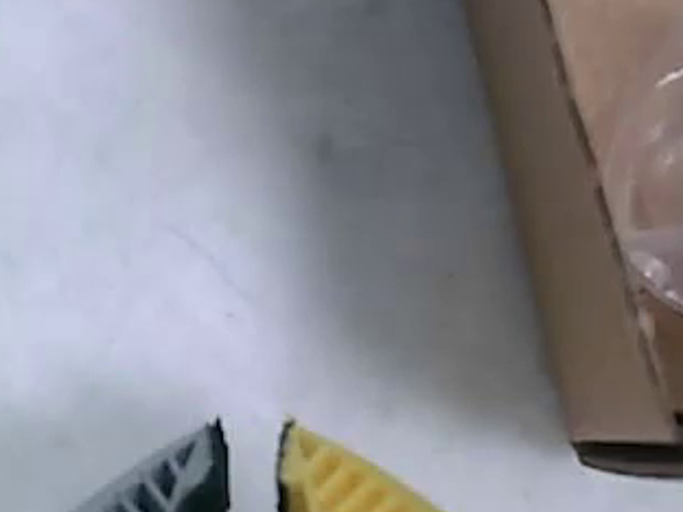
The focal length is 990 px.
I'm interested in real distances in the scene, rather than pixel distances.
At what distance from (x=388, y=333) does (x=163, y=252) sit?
39 millimetres

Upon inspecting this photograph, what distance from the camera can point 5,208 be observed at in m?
0.161

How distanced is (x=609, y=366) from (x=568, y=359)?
19 mm

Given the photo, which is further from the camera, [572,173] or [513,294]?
[513,294]

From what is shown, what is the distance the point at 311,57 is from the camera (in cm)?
16.6

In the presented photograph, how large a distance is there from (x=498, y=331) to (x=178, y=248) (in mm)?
53

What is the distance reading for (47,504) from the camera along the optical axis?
0.151 m

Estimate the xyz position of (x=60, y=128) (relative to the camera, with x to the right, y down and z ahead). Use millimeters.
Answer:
(-47, -21, 163)

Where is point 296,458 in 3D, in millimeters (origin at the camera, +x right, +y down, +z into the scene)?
(-6, 26, 128)

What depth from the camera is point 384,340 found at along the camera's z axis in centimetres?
15.8

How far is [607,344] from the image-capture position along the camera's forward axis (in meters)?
0.127

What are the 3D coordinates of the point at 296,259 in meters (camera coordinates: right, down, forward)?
(-0.007, 0.001, 0.160)

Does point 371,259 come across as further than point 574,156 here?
Yes

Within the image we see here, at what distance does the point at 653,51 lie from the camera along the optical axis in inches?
6.47

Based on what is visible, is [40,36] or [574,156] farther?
[40,36]

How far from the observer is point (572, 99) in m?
0.120

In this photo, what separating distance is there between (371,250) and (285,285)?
0.59 inches

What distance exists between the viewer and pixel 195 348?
15.7 cm

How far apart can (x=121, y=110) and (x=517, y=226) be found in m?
0.068

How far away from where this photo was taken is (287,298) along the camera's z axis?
0.159 m

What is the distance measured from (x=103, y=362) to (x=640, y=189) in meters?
0.090
